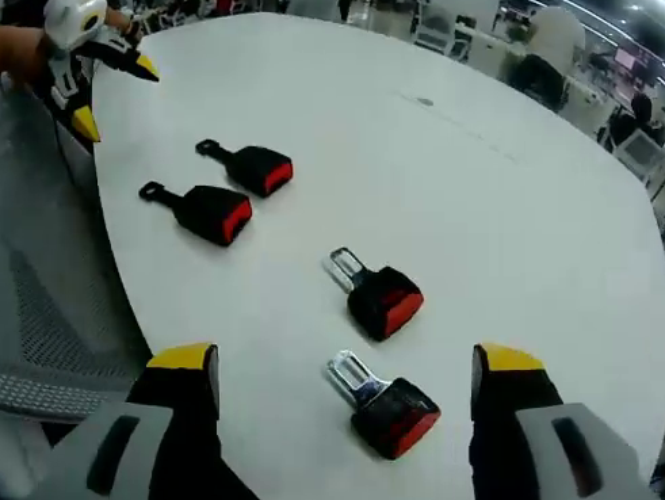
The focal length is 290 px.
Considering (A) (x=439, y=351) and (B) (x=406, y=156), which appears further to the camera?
(B) (x=406, y=156)

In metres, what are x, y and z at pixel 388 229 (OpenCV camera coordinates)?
(0.057, -0.021, 0.291)

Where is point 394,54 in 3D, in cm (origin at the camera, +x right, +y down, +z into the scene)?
(20.2, -62.3, 75.3)

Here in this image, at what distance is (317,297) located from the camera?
0.775ft

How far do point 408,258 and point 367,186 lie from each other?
4.08 inches

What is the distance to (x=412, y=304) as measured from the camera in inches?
8.65

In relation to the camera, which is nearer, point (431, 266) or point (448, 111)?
point (431, 266)

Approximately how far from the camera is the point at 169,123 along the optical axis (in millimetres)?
363

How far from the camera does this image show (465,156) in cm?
41.0

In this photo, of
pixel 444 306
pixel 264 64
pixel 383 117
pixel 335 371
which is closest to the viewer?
pixel 335 371

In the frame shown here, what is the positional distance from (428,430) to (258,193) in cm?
27.2

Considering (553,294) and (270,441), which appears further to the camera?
(553,294)

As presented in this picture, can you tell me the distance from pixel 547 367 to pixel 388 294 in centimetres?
19.4

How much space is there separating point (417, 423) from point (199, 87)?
2.009ft

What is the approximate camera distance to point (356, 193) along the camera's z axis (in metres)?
0.318

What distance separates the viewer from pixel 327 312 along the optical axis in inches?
9.03

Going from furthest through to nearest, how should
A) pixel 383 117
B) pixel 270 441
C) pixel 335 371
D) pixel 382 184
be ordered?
pixel 383 117, pixel 382 184, pixel 335 371, pixel 270 441

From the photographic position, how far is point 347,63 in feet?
2.035

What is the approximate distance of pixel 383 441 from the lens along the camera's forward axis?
158 mm

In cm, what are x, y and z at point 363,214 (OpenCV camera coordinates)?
(3.3, -3.7, 29.9)

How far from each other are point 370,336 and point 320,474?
11.6 centimetres

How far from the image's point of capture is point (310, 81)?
506 millimetres

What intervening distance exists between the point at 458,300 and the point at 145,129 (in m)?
0.483
